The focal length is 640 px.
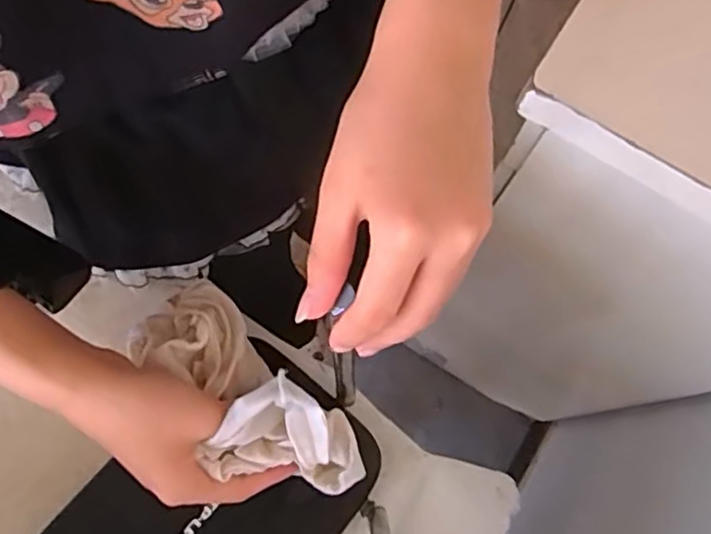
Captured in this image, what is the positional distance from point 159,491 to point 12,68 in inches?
8.43

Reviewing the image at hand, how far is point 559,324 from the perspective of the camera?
732 mm

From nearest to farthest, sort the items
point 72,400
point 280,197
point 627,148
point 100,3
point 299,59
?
point 100,3 < point 72,400 < point 299,59 < point 627,148 < point 280,197

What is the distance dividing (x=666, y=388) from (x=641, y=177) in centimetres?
45.9

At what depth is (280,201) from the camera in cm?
43.4

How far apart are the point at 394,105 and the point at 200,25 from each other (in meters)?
0.081

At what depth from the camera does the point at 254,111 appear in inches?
13.97

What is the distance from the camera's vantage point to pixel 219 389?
1.150 ft

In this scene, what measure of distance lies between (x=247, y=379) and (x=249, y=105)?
0.517 feet

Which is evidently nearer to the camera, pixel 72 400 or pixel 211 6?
pixel 211 6

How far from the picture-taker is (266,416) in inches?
13.64

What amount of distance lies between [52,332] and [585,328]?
0.561 meters

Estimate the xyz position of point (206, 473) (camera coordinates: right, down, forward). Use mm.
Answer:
(-80, 111, 343)

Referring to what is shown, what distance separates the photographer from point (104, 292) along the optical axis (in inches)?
18.49

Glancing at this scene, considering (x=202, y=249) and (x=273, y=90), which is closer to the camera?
(x=273, y=90)

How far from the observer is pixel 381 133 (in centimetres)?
23.9

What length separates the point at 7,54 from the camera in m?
0.224

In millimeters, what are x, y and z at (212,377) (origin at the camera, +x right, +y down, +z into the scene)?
(-78, 60, 347)

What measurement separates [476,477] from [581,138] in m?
0.253

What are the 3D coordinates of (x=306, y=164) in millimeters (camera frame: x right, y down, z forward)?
(-31, -65, 404)

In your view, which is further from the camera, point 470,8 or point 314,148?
point 314,148

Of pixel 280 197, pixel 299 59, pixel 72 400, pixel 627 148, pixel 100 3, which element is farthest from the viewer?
pixel 280 197

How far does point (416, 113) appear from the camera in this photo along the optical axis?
23.4 cm
